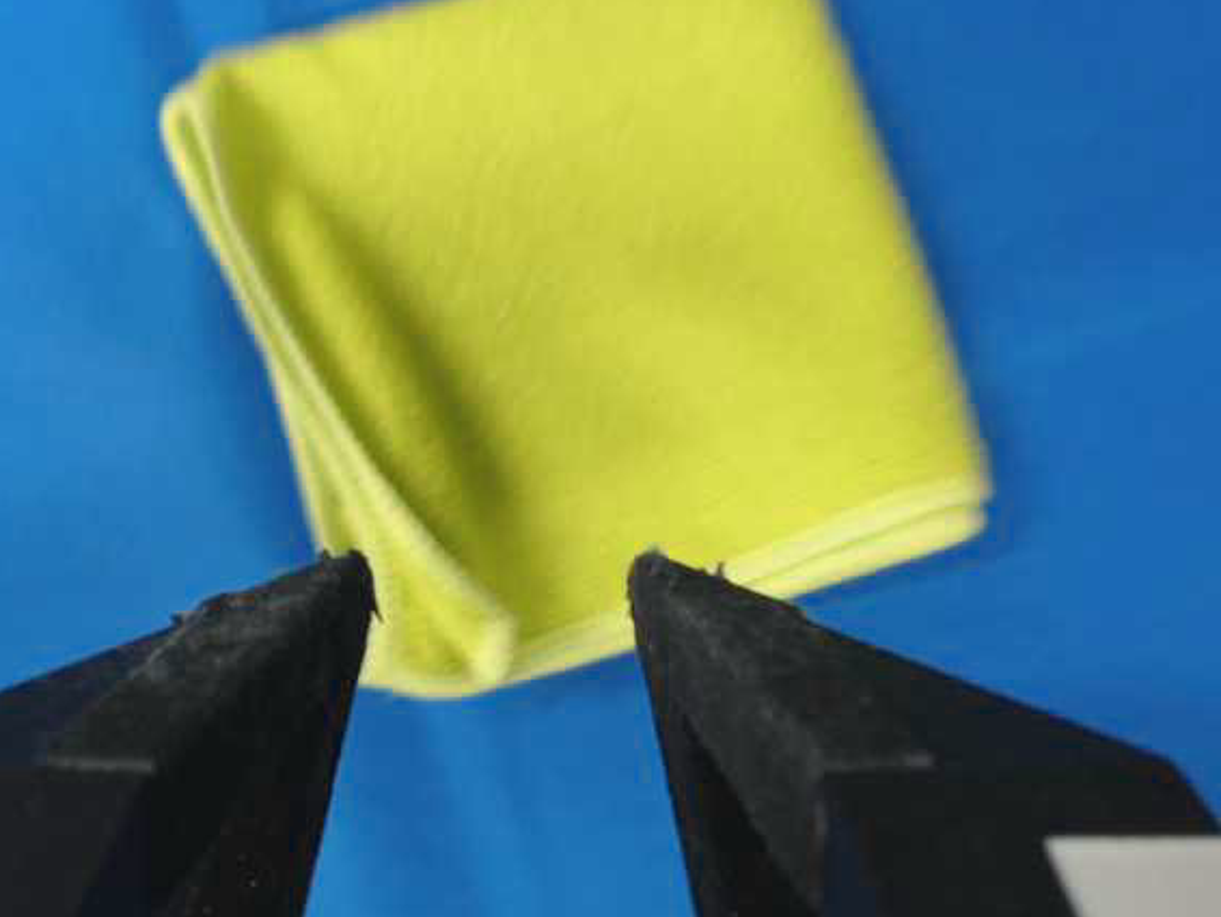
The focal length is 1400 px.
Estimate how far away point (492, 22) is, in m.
0.315
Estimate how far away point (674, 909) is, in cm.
30.2
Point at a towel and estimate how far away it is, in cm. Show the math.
Location: (566, 253)
Edges: (277, 398), (898, 201)
Apparent size = √((898 − 277)² + (398 − 201)²) = 651 px
Physical size ≈ 14.4 cm
Distance = focal length × physical size / apparent size = 1400 × 14.4 / 651 = 31.0 cm
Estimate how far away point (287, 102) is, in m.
0.313
